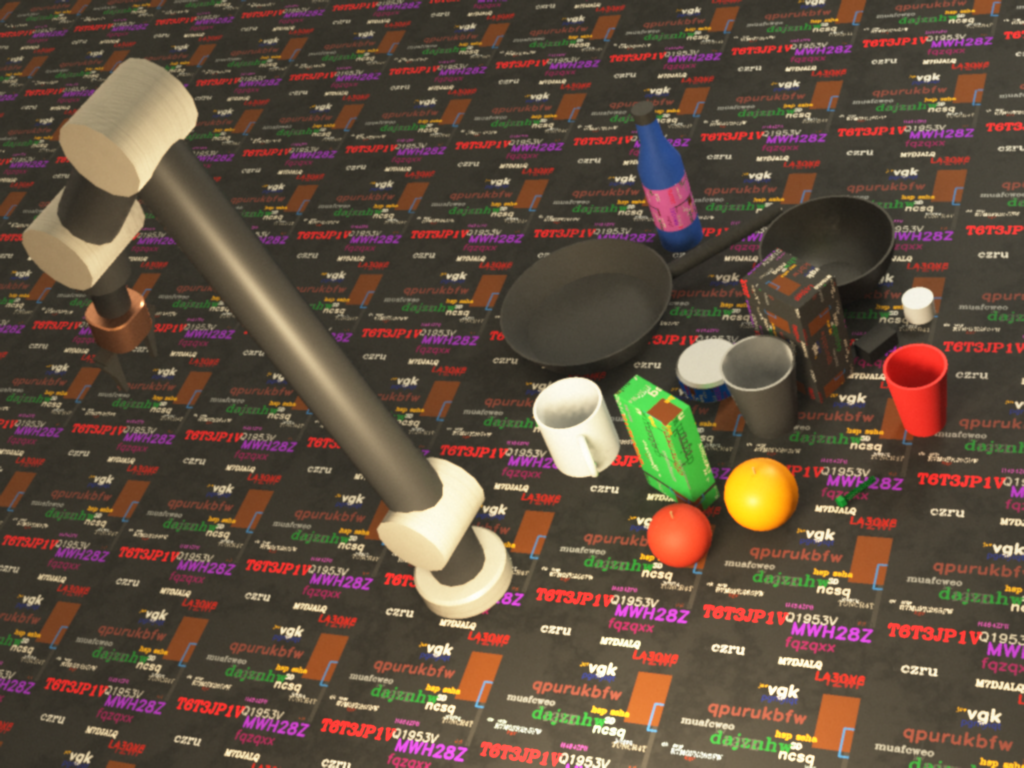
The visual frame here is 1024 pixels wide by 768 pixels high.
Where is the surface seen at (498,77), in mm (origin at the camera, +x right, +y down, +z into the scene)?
(-23, -511, 2588)

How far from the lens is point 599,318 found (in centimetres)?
211.3

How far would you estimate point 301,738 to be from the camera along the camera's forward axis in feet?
5.885

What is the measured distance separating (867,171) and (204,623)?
1082 millimetres

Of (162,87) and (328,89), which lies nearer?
(162,87)

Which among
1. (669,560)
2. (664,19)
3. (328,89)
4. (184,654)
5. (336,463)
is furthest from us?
(328,89)

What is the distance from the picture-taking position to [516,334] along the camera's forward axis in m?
2.112

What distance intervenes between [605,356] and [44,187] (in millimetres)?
1285

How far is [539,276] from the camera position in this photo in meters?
2.169

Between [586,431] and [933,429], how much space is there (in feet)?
1.334

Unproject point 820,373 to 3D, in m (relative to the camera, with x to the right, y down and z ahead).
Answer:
(0.371, -0.013, 1.867)

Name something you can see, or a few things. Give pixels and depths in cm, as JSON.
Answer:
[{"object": "can", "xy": [703, 371], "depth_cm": 194.4}, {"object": "cap", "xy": [918, 305], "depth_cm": 191.9}]

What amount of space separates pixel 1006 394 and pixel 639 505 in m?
0.450

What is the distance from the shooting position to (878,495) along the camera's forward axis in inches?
69.99

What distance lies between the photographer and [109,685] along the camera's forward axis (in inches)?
76.33

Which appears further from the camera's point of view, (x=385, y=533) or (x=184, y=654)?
(x=184, y=654)

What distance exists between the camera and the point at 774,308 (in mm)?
1825

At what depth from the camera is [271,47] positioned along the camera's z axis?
9.459ft
